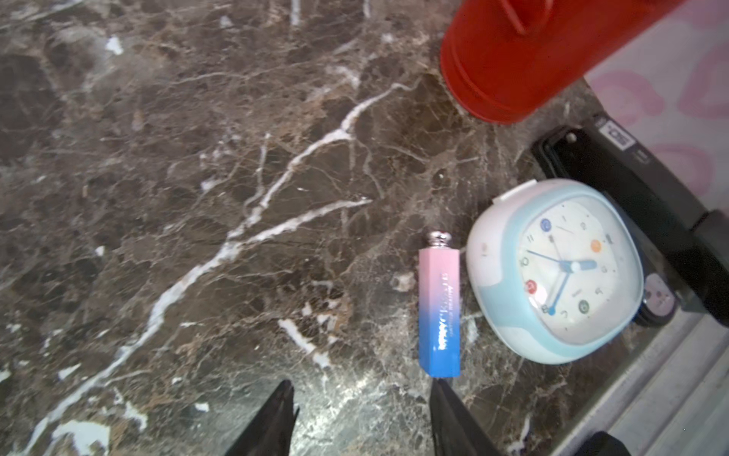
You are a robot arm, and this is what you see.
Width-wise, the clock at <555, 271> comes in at 10.0 centimeters.
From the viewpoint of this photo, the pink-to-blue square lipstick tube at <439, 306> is 15.1 centimeters away.
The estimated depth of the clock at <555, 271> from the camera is 15.5 centimeters.
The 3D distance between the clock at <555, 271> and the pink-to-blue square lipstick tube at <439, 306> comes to 7.5 centimeters.
